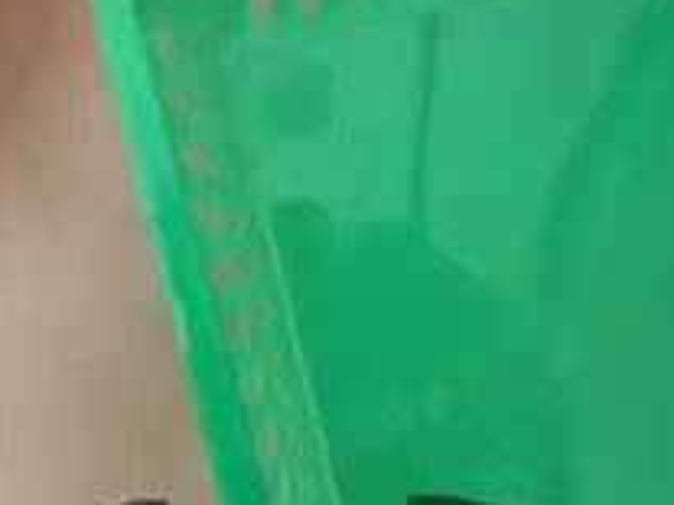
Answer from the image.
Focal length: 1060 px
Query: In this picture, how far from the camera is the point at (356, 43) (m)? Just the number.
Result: 0.176
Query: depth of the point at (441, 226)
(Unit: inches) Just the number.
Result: 7.0
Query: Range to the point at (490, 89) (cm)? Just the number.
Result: 18.1
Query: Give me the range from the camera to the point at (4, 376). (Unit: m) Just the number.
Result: 0.167
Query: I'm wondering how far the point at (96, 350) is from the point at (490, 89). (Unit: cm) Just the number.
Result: 7.7
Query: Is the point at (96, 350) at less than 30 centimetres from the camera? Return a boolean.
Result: true
